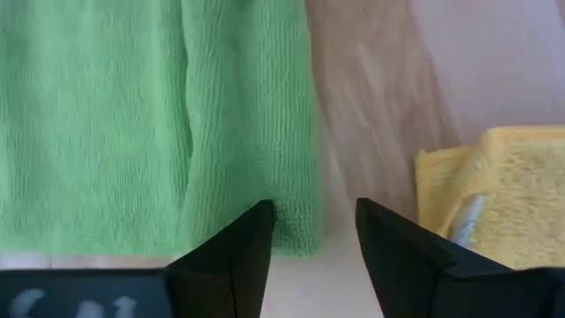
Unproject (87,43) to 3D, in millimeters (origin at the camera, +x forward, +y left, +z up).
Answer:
(128, 87, 52)

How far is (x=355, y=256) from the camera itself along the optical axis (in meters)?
0.121

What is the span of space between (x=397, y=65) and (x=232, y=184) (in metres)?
0.083

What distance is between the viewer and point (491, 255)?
104mm

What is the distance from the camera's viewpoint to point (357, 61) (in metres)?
0.123

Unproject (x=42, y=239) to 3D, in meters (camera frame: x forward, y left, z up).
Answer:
(0.134, 0.113, -0.038)

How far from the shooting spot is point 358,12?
0.123 metres

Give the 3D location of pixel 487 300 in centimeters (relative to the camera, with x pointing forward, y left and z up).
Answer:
(4.4, -3.2, -2.2)

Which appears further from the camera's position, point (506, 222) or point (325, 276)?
point (325, 276)

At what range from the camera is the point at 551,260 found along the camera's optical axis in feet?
0.327

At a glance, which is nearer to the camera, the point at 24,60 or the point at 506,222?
the point at 506,222

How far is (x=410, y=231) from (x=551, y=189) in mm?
67

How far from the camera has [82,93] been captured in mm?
130

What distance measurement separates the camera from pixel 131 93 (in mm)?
126

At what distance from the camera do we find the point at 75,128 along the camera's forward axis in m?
0.131

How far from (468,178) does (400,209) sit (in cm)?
2.8

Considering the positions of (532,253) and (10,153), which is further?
(10,153)

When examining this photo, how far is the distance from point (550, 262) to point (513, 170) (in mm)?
34

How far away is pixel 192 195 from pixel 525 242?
12.4cm

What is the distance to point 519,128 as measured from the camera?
10.5 centimetres

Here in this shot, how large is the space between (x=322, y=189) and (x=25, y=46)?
152 mm
